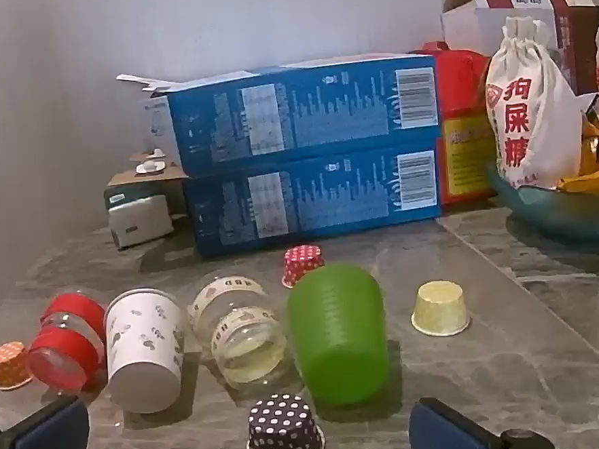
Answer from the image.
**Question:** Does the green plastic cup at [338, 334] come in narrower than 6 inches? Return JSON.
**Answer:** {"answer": true}

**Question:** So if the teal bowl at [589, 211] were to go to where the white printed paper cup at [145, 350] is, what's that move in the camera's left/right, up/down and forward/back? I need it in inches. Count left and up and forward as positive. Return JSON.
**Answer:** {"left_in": 16, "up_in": -5, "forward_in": -2}

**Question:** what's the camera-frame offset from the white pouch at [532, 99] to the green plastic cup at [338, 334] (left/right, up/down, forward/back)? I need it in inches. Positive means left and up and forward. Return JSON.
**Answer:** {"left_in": 9, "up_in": -9, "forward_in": -5}

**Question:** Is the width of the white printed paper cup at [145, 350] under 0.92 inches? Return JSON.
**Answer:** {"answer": false}

